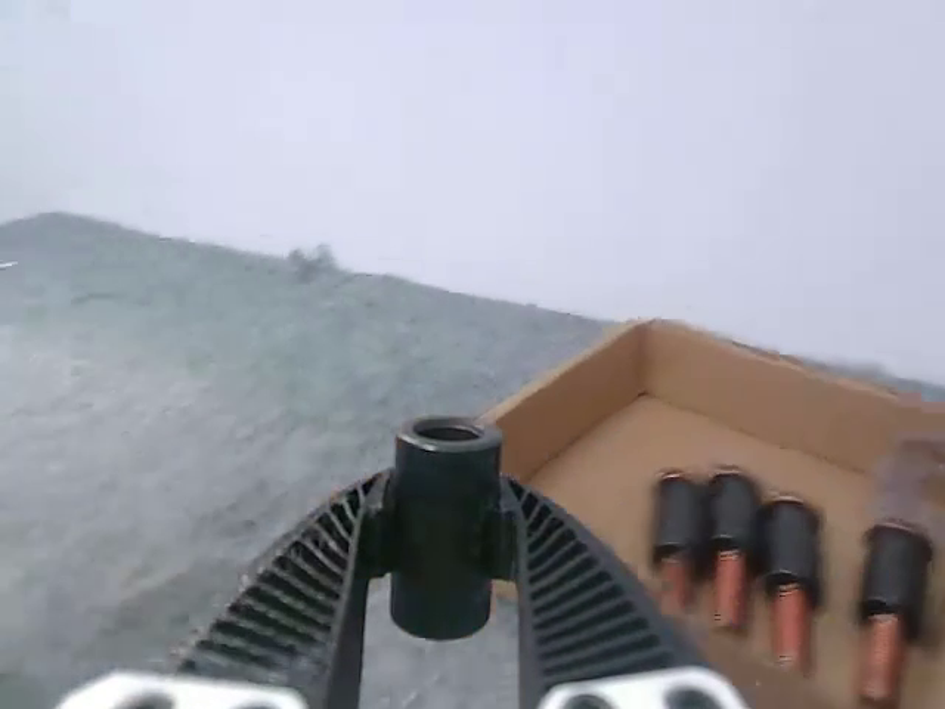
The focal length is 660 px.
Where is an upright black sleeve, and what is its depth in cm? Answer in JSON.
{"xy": [445, 539], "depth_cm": 11.3}
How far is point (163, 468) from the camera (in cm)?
28.5
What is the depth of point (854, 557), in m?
0.235
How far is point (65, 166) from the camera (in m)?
0.544
